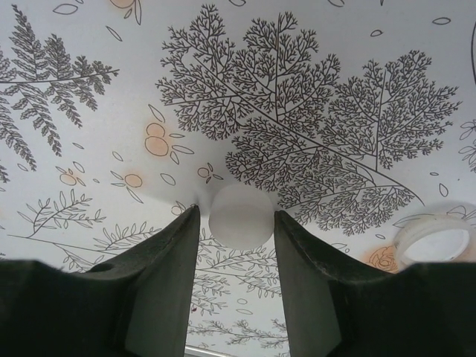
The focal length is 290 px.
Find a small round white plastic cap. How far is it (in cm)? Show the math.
Position in the image: (242, 213)
Edge pixels: (235, 249), (249, 186)
Span in the image = sqrt((249 - 235)**2 + (249 - 186)**2) = 65 px
Actual span ~ 3.3 cm
Distance = focal length * actual span / span in the image = 290 * 3.3 / 65 = 14.7 cm
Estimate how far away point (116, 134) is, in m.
0.13
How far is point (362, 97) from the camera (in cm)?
11.6
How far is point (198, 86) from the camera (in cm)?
11.8
